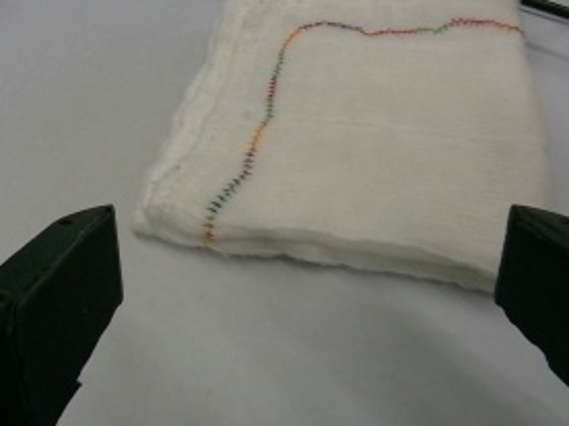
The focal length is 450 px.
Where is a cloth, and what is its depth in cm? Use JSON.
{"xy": [353, 157], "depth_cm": 15.6}
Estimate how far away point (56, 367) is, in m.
0.068
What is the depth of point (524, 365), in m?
0.125
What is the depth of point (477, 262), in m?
0.126
